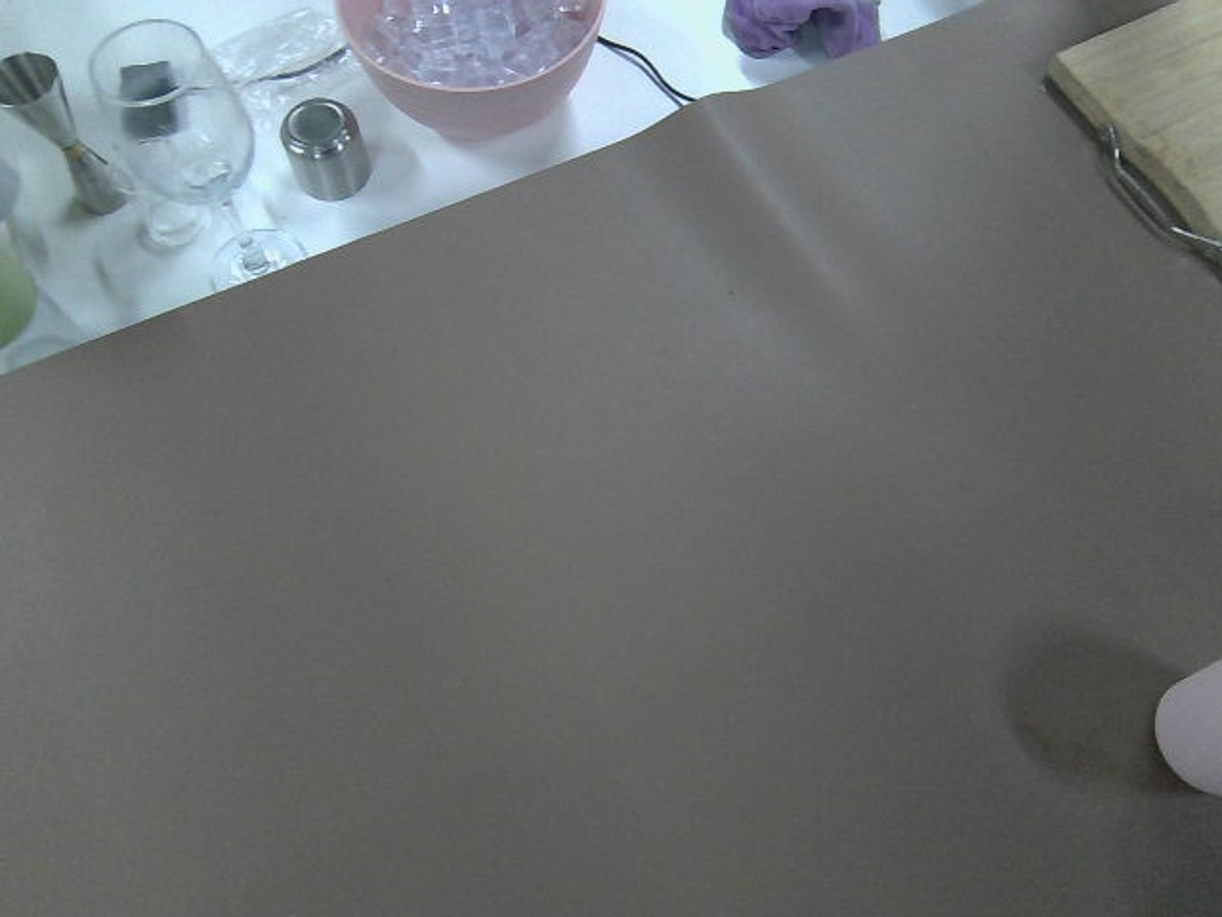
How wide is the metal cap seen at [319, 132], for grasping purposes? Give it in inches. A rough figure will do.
About 2 inches.

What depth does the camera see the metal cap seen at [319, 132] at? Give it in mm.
About 614 millimetres.

